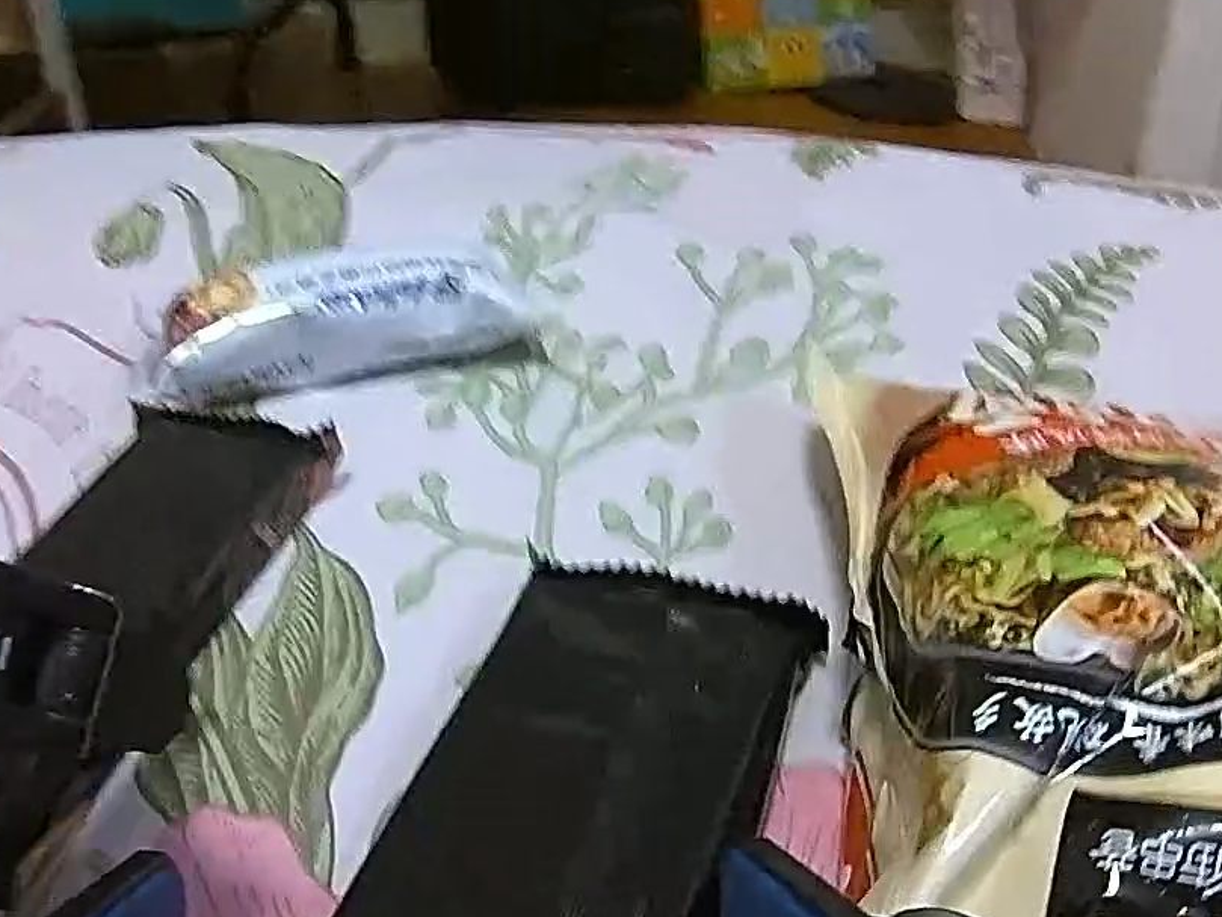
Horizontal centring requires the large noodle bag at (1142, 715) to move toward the left.
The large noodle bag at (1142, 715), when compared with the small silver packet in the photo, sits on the right.
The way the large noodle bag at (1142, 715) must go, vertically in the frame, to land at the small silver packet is up.
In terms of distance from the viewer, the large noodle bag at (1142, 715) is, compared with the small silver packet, closer.
